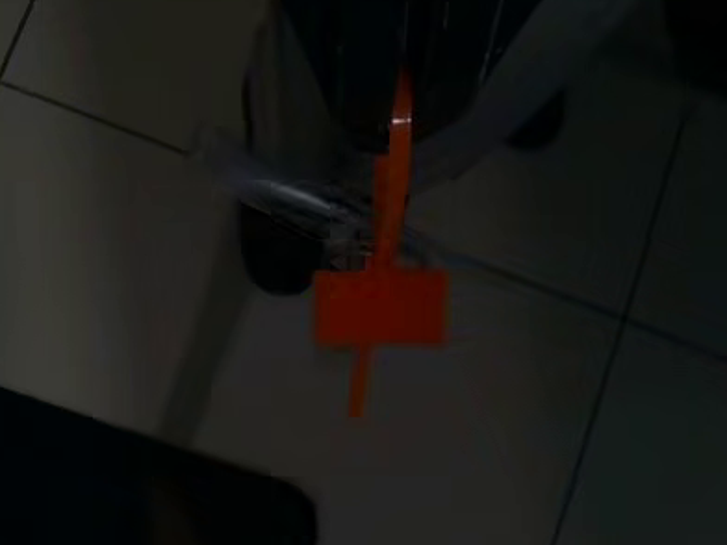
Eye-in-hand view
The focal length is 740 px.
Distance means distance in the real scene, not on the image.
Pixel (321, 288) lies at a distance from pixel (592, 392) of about 65.0 centimeters.
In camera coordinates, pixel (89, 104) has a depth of 63.3 centimeters.
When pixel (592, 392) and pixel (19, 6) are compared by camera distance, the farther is pixel (592, 392).
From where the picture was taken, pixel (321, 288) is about 12.2 centimeters away.
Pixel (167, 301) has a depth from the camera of 64.6 centimeters.
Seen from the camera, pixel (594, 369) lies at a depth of 72.1 centimeters.
